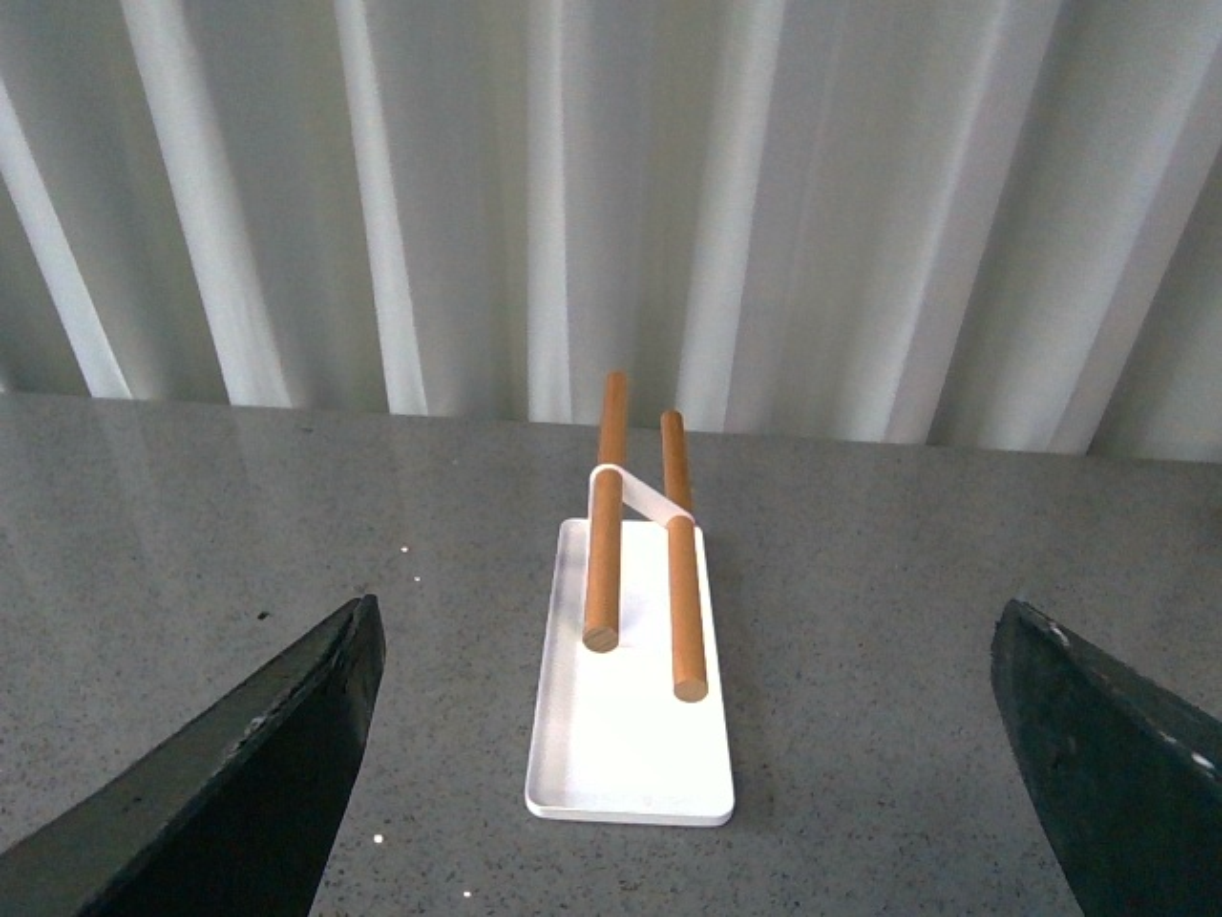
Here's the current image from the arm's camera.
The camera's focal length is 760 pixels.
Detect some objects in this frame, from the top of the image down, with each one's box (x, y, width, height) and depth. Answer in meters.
white curtain: [0, 0, 1222, 460], 0.602 m
brown wooden rod: [582, 371, 46, 282], 0.309 m
brown wooden rod: [661, 411, 47, 292], 0.303 m
white strap: [588, 464, 107, 63], 0.401 m
white rectangular tray: [525, 520, 210, 307], 0.408 m

